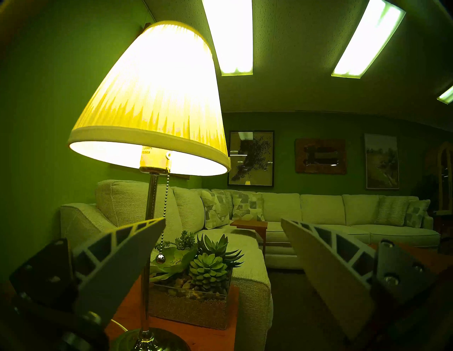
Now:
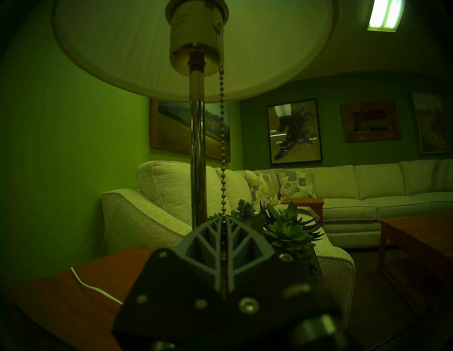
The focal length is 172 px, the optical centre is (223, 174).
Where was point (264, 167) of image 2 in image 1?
[221, 186]
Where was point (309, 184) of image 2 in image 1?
[259, 208]
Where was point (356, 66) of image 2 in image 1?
[314, 107]
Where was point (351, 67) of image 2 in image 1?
[310, 107]
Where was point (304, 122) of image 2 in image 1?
[261, 150]
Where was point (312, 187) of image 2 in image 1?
[261, 210]
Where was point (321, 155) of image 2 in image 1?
[272, 182]
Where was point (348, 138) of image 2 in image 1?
[298, 169]
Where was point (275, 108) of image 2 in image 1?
[238, 132]
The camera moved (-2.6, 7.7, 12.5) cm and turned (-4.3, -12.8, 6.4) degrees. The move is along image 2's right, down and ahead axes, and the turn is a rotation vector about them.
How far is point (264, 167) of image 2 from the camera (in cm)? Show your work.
In image 1: (221, 186)
Lens distortion: small
With the camera's turn undone = (221, 186) rotated by (4.3, 12.8, -6.4) degrees = (261, 171)
Disparity in y = 171 − 167 = 4 px, too small to triangulate
Estimated depth ≈ 288.3 cm
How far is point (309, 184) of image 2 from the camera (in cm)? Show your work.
In image 1: (259, 208)
Lens distortion: small
With the camera's turn undone = (259, 208) rotated by (4.3, 12.8, -6.4) degrees = (304, 190)
Disparity in y = 190 − 184 = 6 px, too small to triangulate
Estimated depth ≈ 215.0 cm
